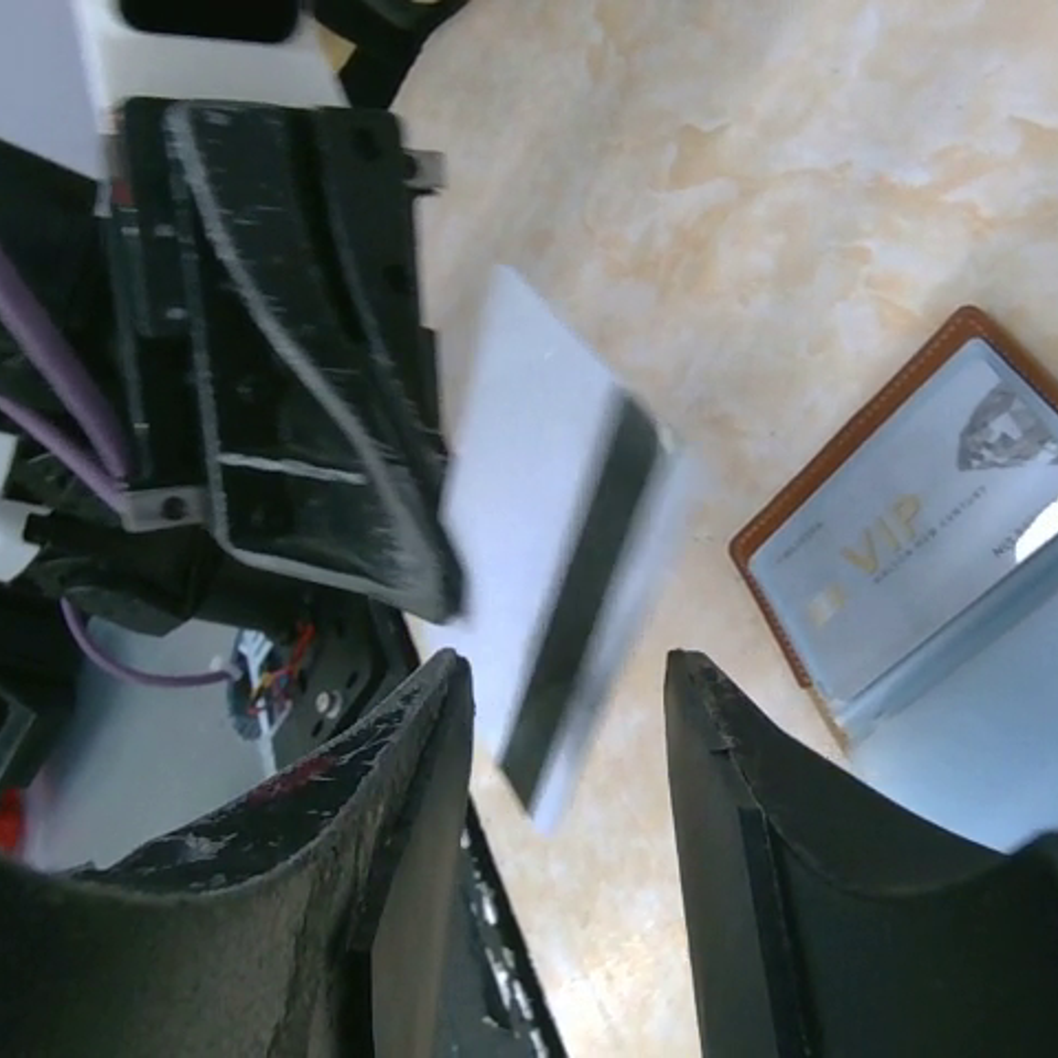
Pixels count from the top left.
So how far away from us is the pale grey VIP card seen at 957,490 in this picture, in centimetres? About 24.7 centimetres
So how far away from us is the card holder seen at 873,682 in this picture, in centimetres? About 25.3 centimetres
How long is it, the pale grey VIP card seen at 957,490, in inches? About 3.5 inches
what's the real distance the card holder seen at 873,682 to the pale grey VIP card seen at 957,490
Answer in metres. About 0.055 metres
